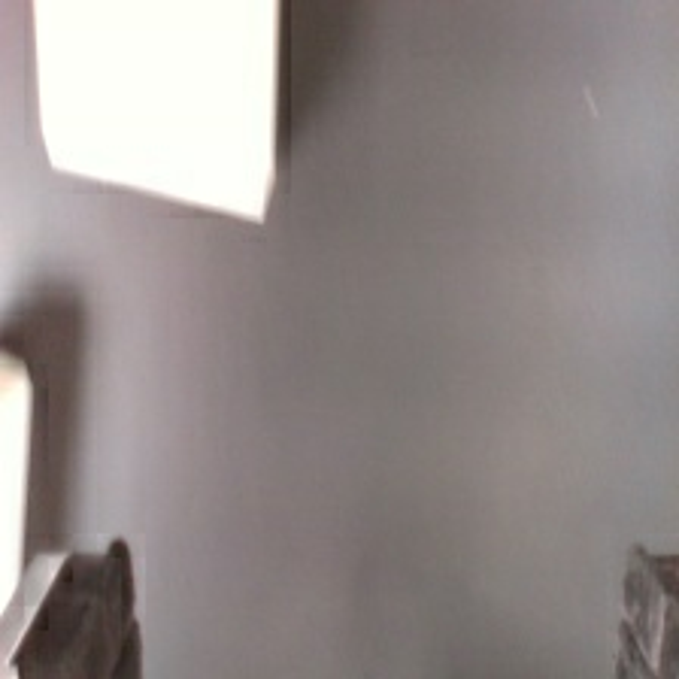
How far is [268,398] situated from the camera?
0.18 m

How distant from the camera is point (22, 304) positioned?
0.17m

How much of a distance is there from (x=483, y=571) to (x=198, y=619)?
0.12 metres

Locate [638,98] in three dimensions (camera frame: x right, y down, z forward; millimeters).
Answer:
(99, -45, 162)

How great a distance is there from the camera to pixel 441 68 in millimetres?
159

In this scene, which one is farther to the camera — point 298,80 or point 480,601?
point 480,601

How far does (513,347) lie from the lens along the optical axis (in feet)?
0.59

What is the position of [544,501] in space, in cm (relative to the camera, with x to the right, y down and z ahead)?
(8.0, 3.8, 19.2)

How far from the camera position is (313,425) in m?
0.18

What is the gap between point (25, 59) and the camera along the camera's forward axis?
0.16 m

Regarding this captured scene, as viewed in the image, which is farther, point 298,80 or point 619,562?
point 619,562

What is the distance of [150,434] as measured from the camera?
185mm

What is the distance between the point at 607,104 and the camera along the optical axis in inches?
6.39

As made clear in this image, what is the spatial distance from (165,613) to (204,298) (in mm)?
82

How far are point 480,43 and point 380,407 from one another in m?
0.08

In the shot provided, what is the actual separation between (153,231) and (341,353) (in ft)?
0.23

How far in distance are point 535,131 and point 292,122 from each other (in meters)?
0.08

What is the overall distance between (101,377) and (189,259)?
0.04m

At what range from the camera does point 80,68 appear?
0.13 m

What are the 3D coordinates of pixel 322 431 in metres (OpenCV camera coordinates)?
(-0.008, 0.021, 0.186)
